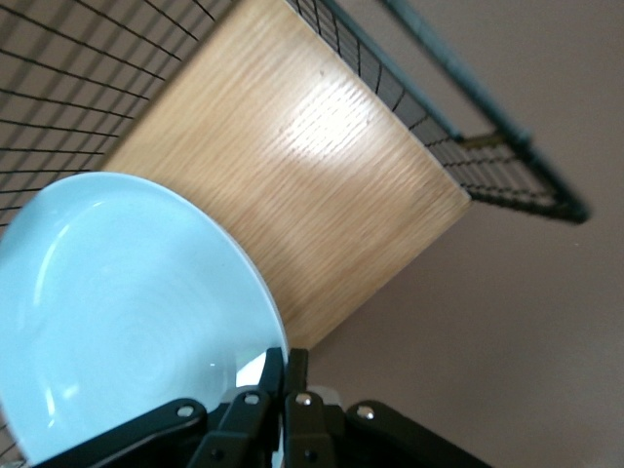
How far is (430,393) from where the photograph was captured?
386 millimetres

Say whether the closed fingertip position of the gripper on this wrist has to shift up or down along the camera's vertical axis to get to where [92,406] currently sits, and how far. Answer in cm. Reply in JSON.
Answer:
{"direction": "down", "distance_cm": 3.4}

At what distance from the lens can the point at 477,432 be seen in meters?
0.393

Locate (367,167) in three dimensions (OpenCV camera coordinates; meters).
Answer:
(0.027, -0.035, 0.191)

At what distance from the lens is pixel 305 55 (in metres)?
0.182

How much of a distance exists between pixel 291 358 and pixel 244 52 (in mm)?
144

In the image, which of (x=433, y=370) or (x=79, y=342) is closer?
(x=79, y=342)

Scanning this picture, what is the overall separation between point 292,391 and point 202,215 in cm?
8.1

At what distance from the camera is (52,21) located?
0.329 meters

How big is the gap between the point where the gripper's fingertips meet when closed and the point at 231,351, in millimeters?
32

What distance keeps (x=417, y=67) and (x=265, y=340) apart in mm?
264

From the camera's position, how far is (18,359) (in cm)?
20.1

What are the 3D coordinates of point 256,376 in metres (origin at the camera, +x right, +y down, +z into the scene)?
(-0.027, 0.066, 0.176)

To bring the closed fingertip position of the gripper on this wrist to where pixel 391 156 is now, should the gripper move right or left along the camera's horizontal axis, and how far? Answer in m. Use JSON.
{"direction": "right", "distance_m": 0.049}

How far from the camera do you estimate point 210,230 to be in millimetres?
165

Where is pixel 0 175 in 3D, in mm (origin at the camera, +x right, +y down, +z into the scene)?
(-307, -58, 365)

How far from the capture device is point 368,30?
315mm

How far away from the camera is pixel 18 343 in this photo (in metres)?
0.200

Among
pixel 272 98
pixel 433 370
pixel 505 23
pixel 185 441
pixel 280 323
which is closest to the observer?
pixel 185 441

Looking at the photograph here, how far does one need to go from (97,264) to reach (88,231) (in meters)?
0.017

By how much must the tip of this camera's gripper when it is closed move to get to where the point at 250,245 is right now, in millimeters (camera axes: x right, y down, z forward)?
(-24, -54, 41)

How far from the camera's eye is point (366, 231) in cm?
19.8

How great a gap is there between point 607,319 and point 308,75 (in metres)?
0.364

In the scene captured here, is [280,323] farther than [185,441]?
Yes

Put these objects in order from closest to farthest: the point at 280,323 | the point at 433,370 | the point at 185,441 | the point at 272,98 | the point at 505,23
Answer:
the point at 185,441 < the point at 280,323 < the point at 272,98 < the point at 505,23 < the point at 433,370

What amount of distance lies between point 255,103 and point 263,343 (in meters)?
0.116

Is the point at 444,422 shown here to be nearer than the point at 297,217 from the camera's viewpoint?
No
